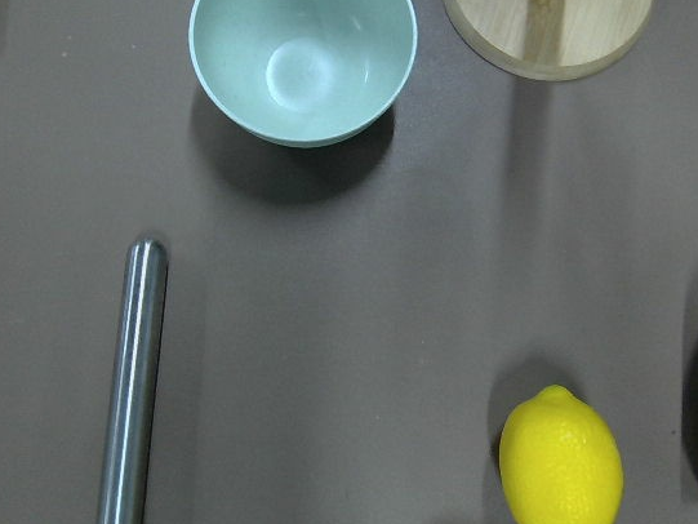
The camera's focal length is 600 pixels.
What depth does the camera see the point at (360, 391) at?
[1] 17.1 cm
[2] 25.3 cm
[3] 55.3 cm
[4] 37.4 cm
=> [4] 37.4 cm
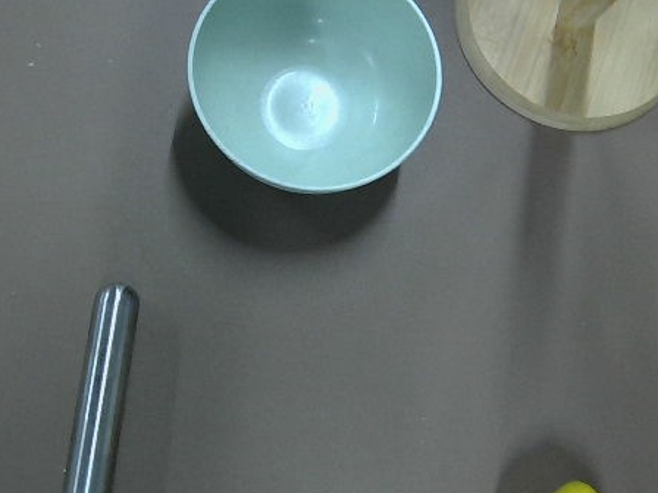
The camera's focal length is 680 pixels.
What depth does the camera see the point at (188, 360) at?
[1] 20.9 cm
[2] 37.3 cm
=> [2] 37.3 cm
